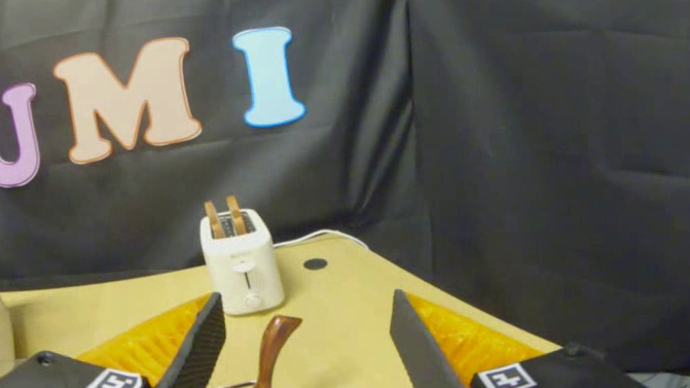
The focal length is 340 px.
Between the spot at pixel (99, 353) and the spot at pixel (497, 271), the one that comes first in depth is the spot at pixel (99, 353).
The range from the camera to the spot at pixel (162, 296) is sixty-one centimetres.
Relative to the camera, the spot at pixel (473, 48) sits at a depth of eighty-one centimetres.
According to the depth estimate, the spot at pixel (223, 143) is eighty centimetres from the camera.
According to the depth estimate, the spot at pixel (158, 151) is seventy-three centimetres from the camera.
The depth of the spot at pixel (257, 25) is seventy-eight centimetres.
